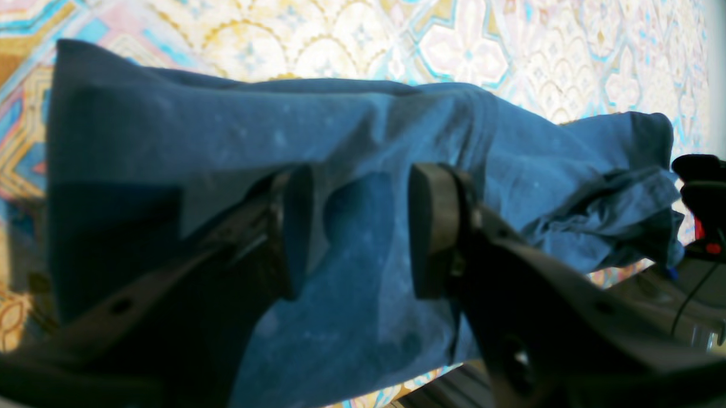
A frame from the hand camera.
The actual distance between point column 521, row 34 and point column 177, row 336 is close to 27.9 centimetres.
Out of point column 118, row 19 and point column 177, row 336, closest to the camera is point column 177, row 336.
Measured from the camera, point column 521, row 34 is 23.6 centimetres away.
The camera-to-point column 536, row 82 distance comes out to 25.3 centimetres.
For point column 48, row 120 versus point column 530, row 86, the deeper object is point column 530, row 86.
